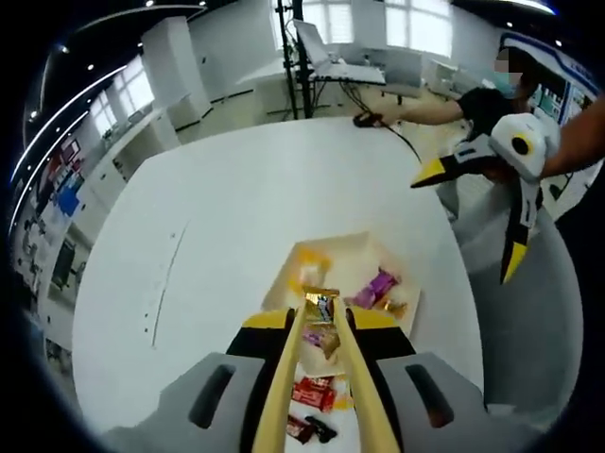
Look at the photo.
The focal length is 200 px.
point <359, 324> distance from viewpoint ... 0.085 m
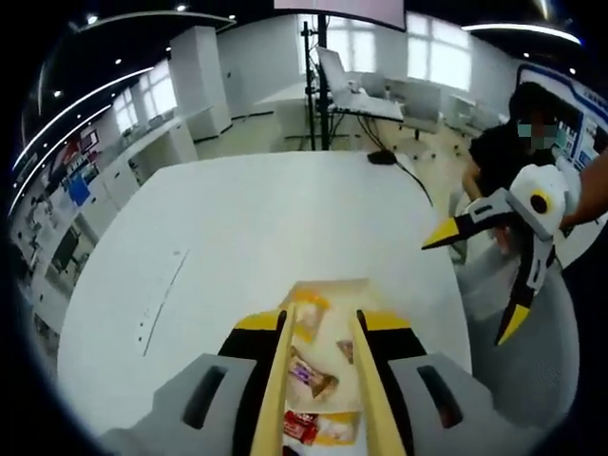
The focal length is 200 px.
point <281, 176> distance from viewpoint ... 0.584 m
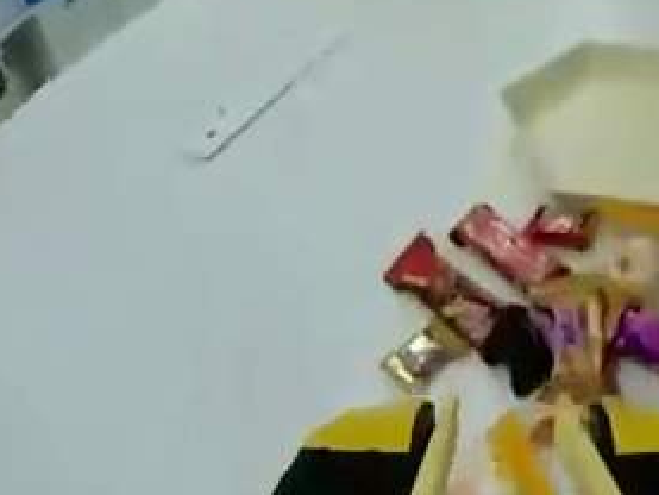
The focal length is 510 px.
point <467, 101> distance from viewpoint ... 0.415 m
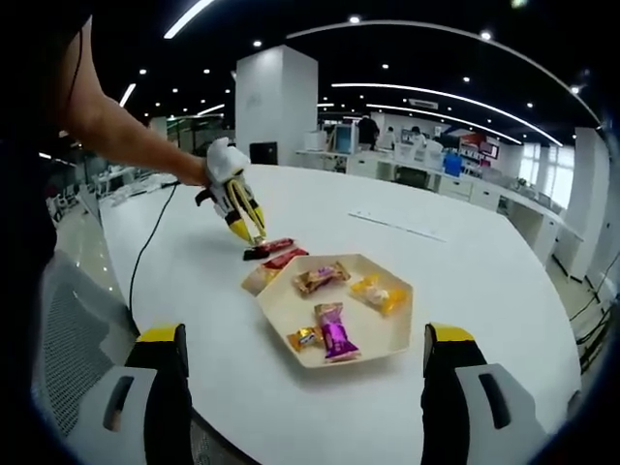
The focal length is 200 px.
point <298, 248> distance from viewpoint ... 0.403 m
